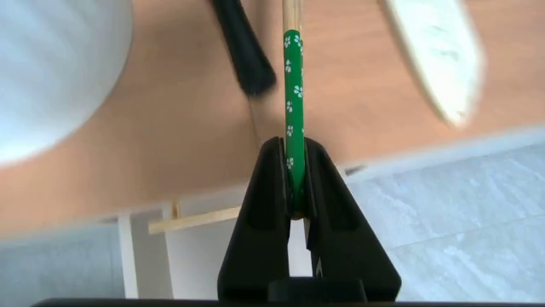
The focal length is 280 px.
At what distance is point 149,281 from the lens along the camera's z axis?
0.451 metres

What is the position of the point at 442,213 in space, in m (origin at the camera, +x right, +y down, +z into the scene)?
(0.564, 0.203, 0.910)

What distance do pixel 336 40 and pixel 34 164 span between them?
175 millimetres

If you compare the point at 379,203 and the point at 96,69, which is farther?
the point at 379,203

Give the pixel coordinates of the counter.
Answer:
(170, 153)

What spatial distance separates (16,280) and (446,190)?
4.601ft

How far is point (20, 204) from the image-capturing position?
0.456ft

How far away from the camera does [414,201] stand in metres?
0.917

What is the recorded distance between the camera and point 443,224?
2.963 ft

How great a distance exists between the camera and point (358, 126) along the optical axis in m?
0.148

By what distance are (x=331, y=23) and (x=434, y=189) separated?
942 mm

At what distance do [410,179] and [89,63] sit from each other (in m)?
0.973

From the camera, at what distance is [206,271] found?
54.3 cm

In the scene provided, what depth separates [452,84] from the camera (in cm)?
15.5

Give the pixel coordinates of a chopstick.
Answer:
(292, 77)

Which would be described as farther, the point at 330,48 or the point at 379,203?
the point at 379,203

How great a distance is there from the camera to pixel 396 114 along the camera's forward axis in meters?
0.150

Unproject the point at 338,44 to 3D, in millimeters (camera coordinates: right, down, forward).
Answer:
(38, -61, 159)
